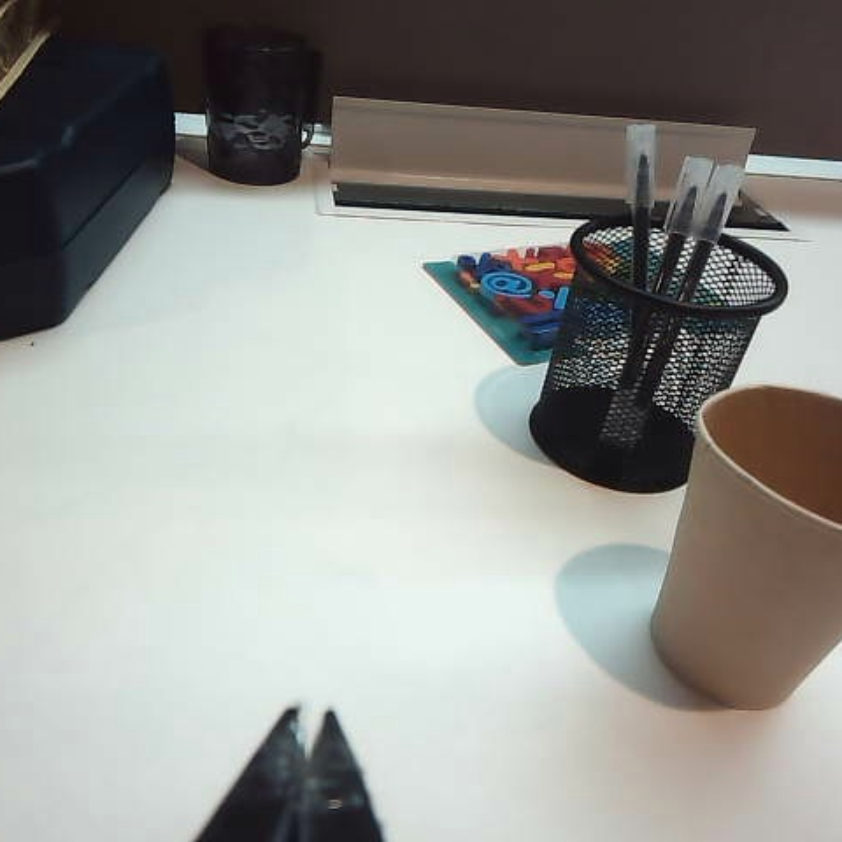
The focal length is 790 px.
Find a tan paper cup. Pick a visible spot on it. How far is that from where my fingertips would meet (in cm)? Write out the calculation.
Where the fingertips would meet: pixel (307, 742), depth ≈ 9.5 cm
Tan paper cup: pixel (799, 539), depth ≈ 22.3 cm
Ahead = object depth − fingertip depth = 22.3 − 9.5 = 12.8 cm
Right of the fingertips ≈ 12.5 cm
Down from the fingertips ≈ -0.6 cm
Total distance = √(ahead² + right² + down²) = √(12.8² + 12.5² + (-0.6)²) = 17.9 cm
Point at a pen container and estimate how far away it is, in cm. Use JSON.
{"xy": [656, 362], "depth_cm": 32.8}
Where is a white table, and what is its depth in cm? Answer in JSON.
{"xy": [249, 528], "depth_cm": 32.2}
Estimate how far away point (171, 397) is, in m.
0.388
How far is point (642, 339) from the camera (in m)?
0.324
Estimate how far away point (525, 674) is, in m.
0.279
